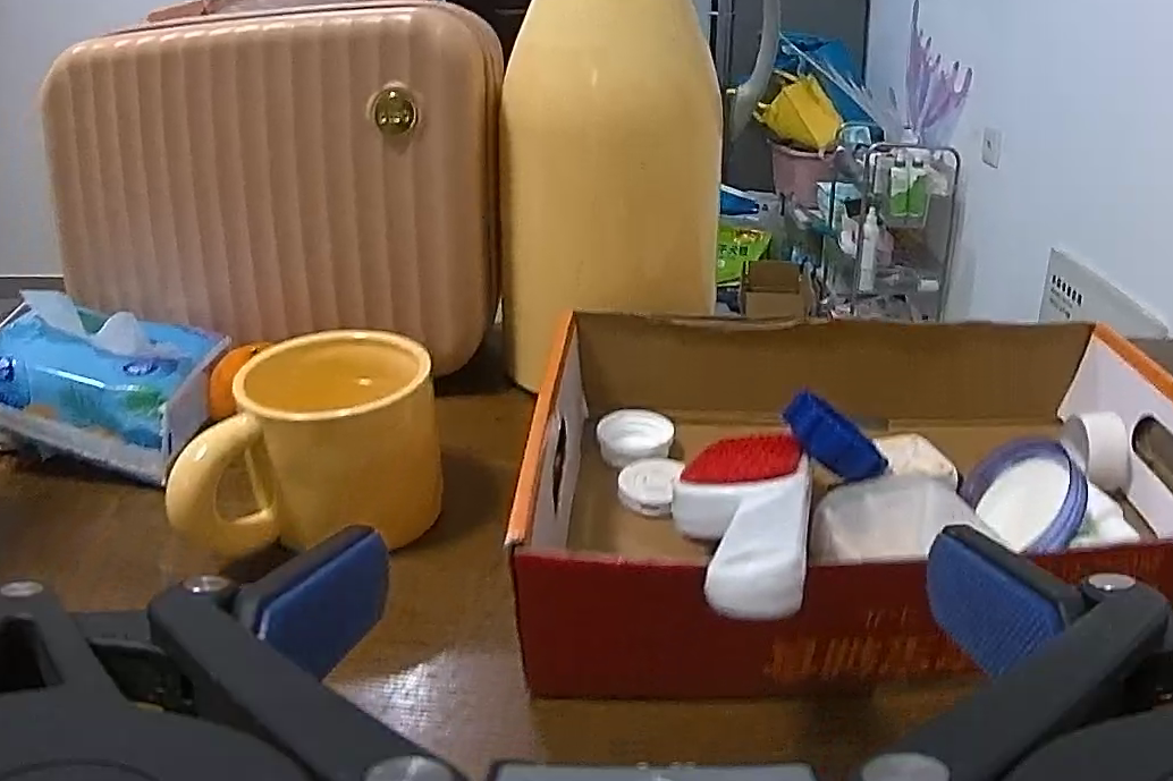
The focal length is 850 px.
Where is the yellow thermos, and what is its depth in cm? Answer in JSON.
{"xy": [614, 147], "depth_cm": 47.4}
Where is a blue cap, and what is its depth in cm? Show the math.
Location: (835, 436)
Edge pixels: (791, 402), (872, 479)
Size in the image = sqrt((872 - 791)**2 + (479 - 402)**2) = 112 px
Real size ~ 5.0 cm
Distance = focal length * real size / size in the image = 850 * 5.0 / 112 = 37.9 cm
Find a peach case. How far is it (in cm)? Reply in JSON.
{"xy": [268, 176], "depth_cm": 45.9}
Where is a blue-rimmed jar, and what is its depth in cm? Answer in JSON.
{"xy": [1022, 493], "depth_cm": 36.1}
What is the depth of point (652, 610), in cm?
27.1
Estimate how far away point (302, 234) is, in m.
0.474
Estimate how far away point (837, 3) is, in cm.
286.8
